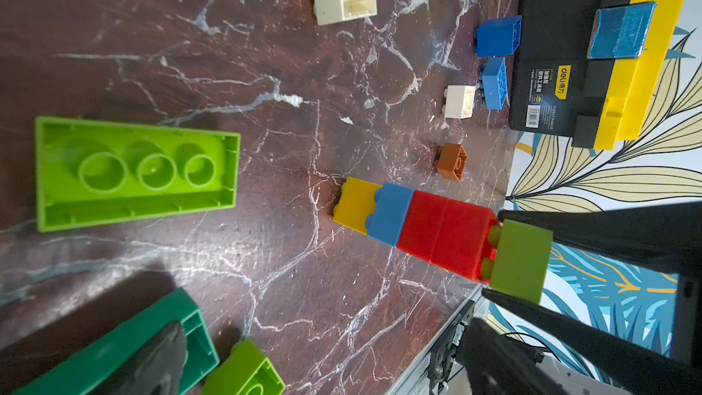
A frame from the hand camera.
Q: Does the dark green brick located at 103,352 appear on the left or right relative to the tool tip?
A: Aligning the TCP with the dark green brick located at 103,352 requires a shift to the left.
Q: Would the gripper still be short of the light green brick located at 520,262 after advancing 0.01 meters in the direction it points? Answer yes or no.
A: Yes
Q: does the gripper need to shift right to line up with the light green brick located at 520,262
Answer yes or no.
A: Yes
